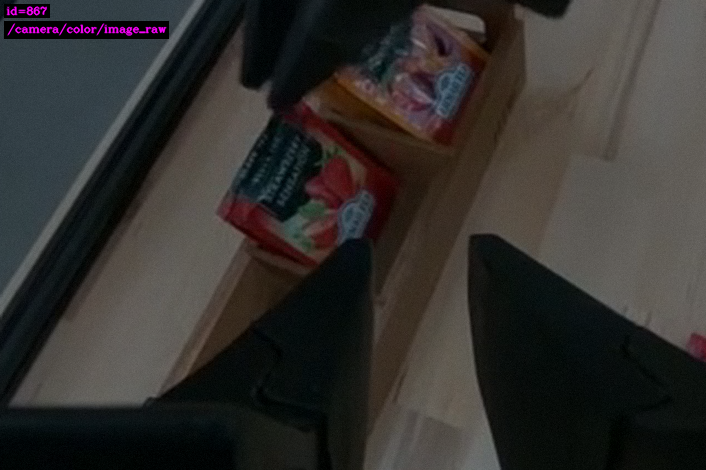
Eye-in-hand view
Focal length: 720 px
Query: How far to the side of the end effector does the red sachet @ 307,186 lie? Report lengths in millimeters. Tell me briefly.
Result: Should be 35 millimeters to the left.
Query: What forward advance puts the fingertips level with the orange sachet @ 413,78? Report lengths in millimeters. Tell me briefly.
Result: 240 millimeters forward.
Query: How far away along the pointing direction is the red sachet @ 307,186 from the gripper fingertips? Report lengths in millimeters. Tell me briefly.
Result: Something like 205 millimeters.
